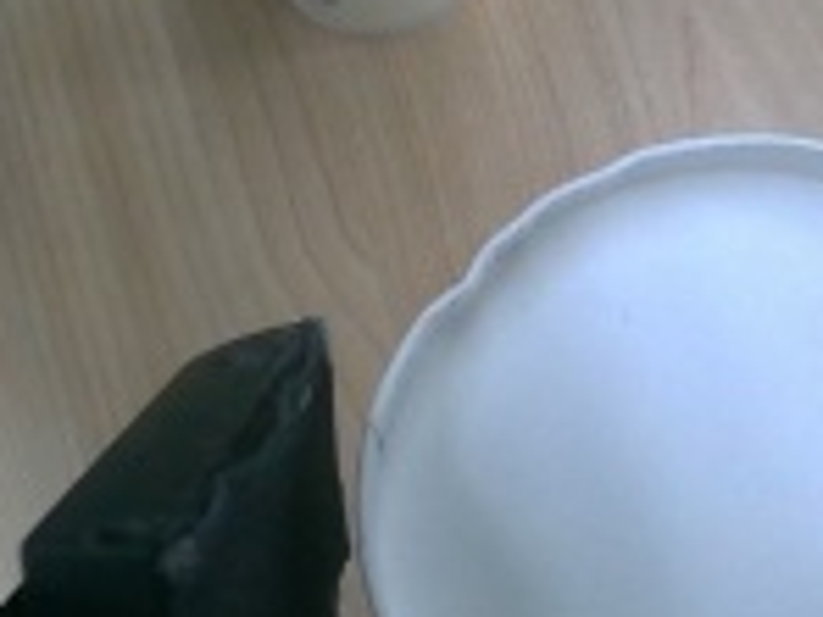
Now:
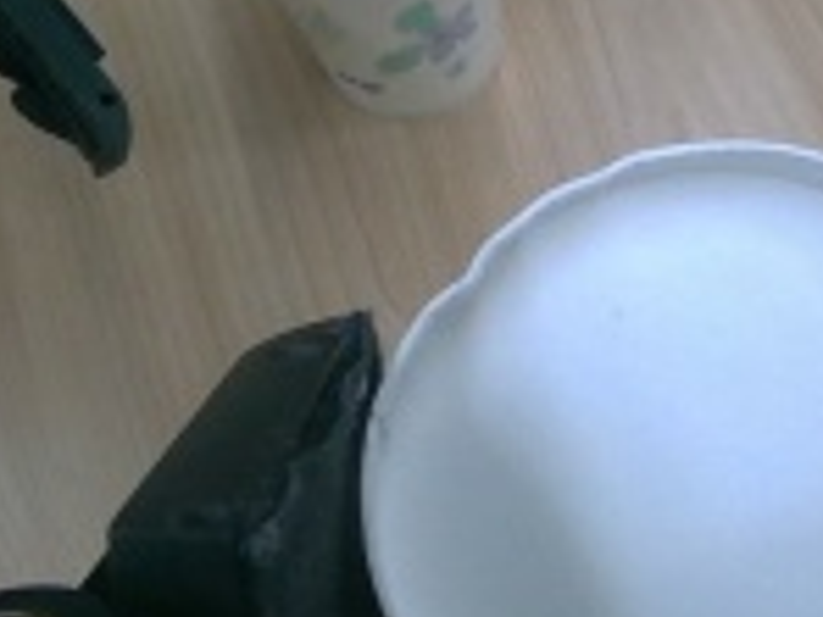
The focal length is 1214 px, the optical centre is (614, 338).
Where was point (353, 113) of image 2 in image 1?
[308, 32]
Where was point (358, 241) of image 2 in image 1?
[317, 179]
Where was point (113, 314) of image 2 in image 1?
[35, 272]
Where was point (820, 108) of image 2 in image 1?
out of view
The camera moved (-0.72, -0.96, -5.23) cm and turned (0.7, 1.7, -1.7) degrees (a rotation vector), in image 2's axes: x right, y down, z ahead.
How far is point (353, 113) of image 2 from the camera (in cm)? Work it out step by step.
Match in image 1: (308, 32)
Lens distortion: small
Corrected for the turn = (308, 32) rotated by (-0.7, -1.7, 1.7) degrees = (279, 36)
Shift in y = 36 − 113 = -77 px
Pixels from centre = 36 − 338 = -302 px
Depth = (focal length × move down − pixels from centre × move ahead) / shift = (1214 × (-0.96) − (-302) × (-5.23)) / (-77) = (-1165.44 − 1579.46) / (-77) = -2744.9 / (-77) = 35.6 cm
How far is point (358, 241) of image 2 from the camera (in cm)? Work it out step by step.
Match in image 1: (317, 179)
Lens distortion: small
Corrected for the turn = (317, 179) rotated by (-0.7, -1.7, 1.7) degrees = (284, 184)
Shift in x = 284 − 358 = -74 px
Pixels from centre = 284 − 614 = -330 px
Depth = (focal length × move right − pixels from centre × move ahead) / shift = (1214 × (-0.72) − (-330) × (-5.23)) / (-74) = (-874.08 − 1725.9) / (-74) = -2599.98 / (-74) = 35.1 cm
